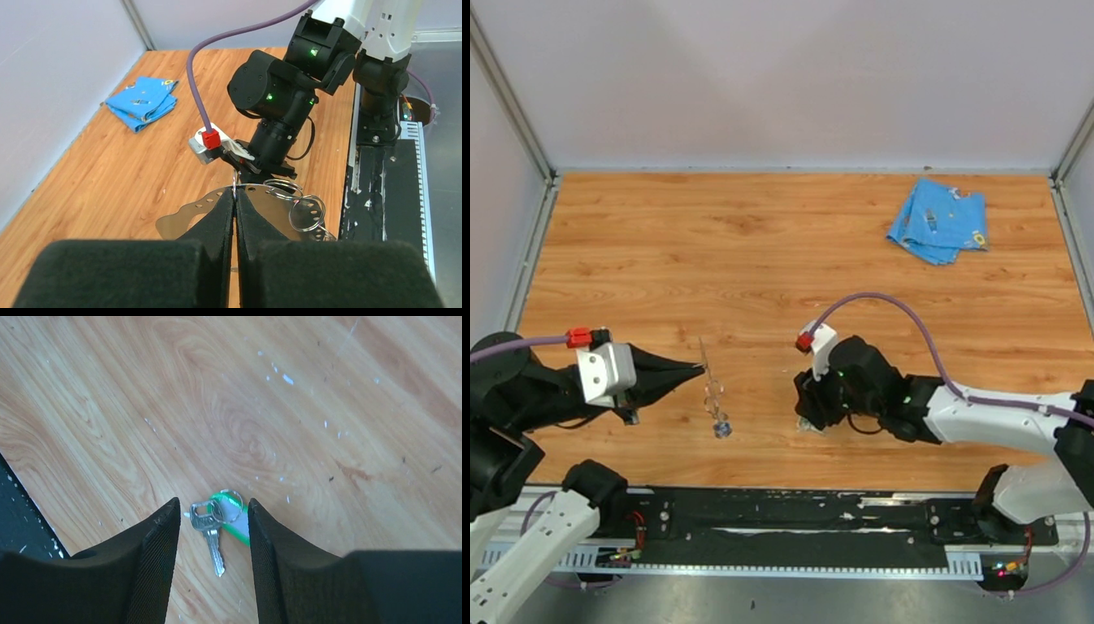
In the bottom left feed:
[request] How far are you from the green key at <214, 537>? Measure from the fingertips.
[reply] 0.049 metres
